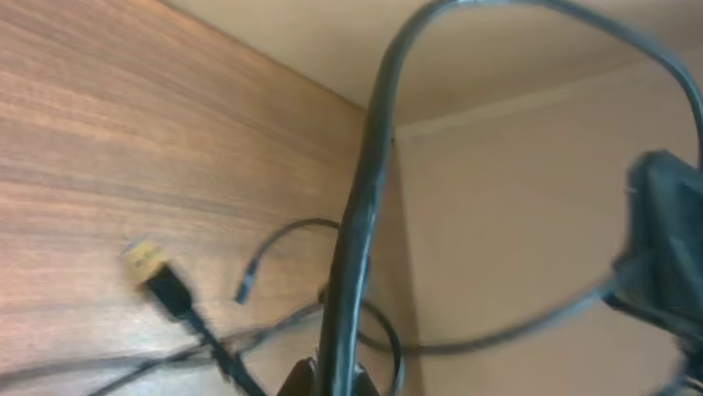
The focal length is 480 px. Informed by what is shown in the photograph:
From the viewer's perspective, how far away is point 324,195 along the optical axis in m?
0.753

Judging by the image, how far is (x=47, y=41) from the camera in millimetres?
410

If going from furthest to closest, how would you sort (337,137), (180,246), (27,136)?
(337,137)
(180,246)
(27,136)

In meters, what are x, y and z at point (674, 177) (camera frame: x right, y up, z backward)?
(0.145, 0.009, -0.219)

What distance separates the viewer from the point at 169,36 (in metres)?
0.535

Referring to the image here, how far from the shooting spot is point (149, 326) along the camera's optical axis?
44.4 centimetres

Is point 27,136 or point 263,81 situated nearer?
point 27,136

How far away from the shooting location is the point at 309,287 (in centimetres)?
67.5

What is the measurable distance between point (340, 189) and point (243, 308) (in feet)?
0.988

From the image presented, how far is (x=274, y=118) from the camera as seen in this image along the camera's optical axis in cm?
67.7

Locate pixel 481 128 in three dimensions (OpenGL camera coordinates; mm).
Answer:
(259, 137, -969)

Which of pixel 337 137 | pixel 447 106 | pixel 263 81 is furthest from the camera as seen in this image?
pixel 447 106

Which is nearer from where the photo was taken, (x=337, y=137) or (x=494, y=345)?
(x=337, y=137)

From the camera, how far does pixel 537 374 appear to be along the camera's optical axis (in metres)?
0.855

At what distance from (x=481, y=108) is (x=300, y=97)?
1.330ft

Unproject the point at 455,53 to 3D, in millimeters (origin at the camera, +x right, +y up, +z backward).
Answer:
(160, 223, -755)

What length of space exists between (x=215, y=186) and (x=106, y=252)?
159 mm

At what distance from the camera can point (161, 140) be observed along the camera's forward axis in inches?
19.58

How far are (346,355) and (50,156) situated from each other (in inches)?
16.12

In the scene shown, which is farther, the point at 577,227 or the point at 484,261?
the point at 484,261

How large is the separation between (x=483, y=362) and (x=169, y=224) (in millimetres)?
666

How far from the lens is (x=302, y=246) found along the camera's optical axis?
67.8 centimetres

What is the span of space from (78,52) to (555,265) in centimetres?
79.9
